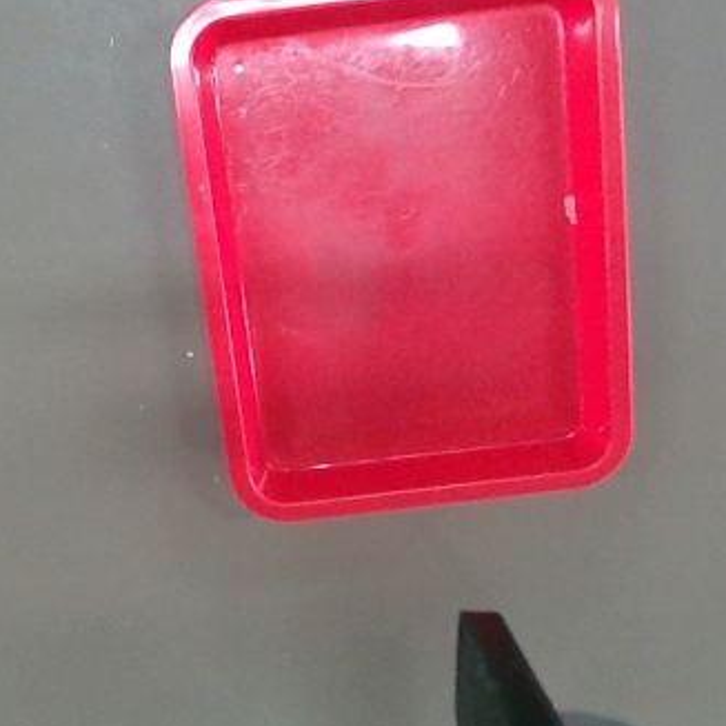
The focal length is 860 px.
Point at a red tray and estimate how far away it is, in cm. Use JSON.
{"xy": [405, 140], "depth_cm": 54.0}
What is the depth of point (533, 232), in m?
0.553
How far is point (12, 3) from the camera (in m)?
0.526
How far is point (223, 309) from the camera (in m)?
0.541
